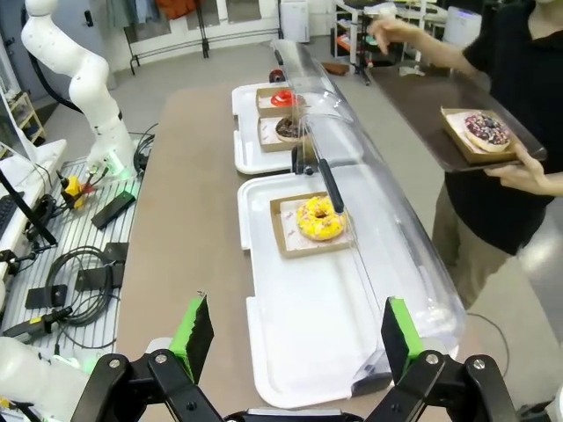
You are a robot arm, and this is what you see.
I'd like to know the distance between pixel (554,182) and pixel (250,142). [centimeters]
Straight line: 69.3 cm.
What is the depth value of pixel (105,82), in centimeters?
80.9 cm.
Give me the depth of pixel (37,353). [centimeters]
Roughly 41.8 cm.
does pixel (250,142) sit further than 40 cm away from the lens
Yes
